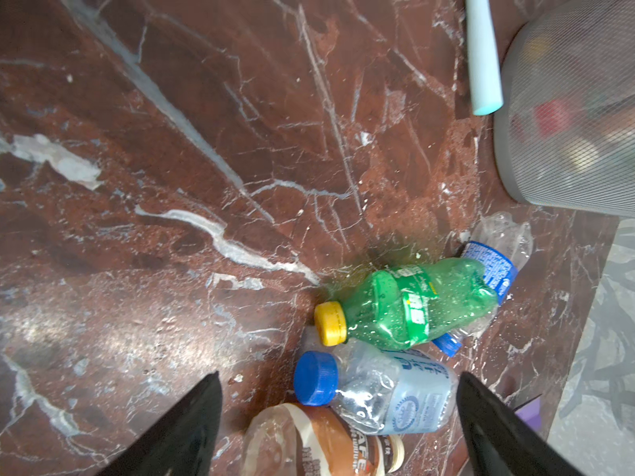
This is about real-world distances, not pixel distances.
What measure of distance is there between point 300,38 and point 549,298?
1.815 ft

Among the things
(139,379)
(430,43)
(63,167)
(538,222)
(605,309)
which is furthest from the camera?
(605,309)

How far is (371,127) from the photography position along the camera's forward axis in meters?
0.216

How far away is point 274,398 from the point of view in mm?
213

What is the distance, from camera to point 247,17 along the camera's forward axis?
6.44 inches

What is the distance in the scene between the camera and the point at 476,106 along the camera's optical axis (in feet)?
0.800

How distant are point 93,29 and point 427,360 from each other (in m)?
0.308

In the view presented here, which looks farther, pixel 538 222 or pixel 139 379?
pixel 538 222

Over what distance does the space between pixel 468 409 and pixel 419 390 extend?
14.8cm

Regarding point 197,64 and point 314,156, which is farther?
point 314,156

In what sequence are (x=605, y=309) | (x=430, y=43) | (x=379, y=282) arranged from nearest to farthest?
(x=379, y=282) < (x=430, y=43) < (x=605, y=309)

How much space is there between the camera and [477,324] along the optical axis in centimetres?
26.2

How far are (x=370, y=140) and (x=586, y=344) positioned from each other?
2.588 feet

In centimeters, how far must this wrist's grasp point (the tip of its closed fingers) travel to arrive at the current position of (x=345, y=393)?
10.9

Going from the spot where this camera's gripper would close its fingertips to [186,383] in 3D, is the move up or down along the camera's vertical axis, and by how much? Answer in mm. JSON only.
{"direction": "down", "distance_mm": 38}

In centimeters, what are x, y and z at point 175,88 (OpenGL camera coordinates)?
(-7.7, 7.7, -15.4)

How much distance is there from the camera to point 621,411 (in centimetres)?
52.3

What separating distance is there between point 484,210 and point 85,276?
365 millimetres

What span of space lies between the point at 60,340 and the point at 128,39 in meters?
0.147

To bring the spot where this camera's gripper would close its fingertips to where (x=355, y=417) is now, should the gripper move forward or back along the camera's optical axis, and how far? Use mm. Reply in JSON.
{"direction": "forward", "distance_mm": 98}

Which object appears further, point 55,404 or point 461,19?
point 461,19

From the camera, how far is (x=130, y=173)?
15.1cm

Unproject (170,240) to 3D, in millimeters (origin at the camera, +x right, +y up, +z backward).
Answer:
(-85, -1, -164)

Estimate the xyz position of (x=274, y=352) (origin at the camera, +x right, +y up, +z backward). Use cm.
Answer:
(-3.2, -8.2, -20.7)

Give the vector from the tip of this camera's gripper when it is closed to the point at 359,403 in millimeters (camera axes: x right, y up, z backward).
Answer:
(24, -60, -95)

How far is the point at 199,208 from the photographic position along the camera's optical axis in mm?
169

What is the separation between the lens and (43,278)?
5.60 inches
